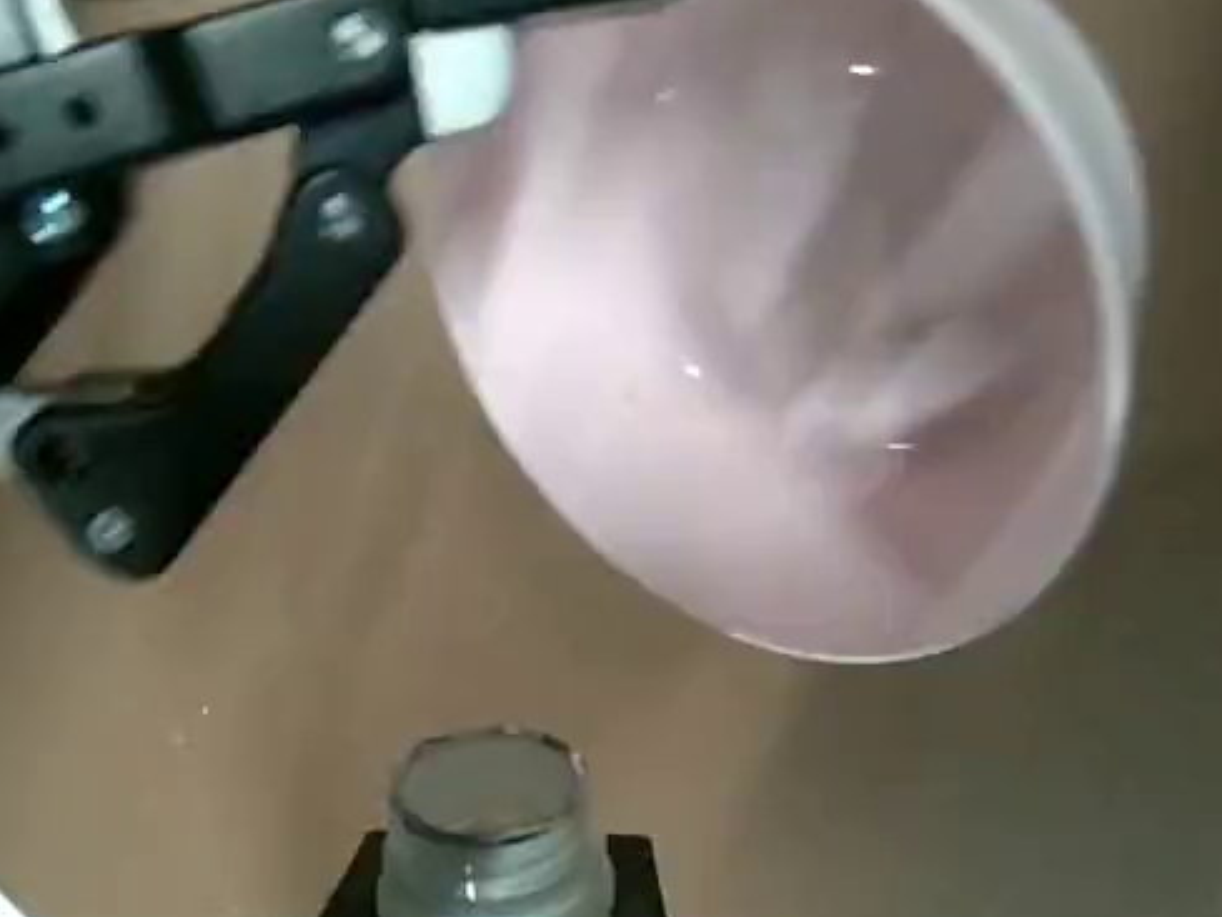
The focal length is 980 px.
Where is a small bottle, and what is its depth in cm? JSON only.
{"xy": [494, 898], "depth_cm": 11.9}
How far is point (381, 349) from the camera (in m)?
0.383
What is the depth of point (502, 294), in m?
0.195
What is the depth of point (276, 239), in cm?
12.8
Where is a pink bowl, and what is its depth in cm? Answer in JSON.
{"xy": [785, 254], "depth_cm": 22.0}
